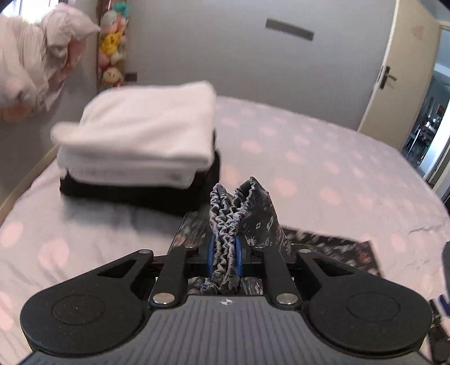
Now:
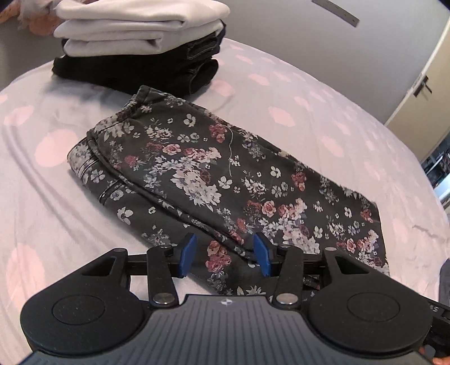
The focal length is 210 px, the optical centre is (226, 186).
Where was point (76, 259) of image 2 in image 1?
hidden
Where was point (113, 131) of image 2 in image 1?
hidden
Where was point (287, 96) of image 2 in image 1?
[279, 156]
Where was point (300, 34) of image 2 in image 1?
[263, 64]
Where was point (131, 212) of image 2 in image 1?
hidden
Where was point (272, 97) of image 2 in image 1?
[269, 165]
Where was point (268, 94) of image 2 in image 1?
[265, 162]
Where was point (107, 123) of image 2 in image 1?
hidden
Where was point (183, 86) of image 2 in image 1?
[206, 199]
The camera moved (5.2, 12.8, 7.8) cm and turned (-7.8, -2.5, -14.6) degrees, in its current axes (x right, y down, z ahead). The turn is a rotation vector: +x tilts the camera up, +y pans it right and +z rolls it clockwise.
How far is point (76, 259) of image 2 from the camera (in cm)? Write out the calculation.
Match in image 1: hidden, so can't triangulate
Estimated depth ≈ 15.5 cm
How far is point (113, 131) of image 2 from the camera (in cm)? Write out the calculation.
Match in image 1: hidden, so can't triangulate
Estimated depth ≈ 20.6 cm
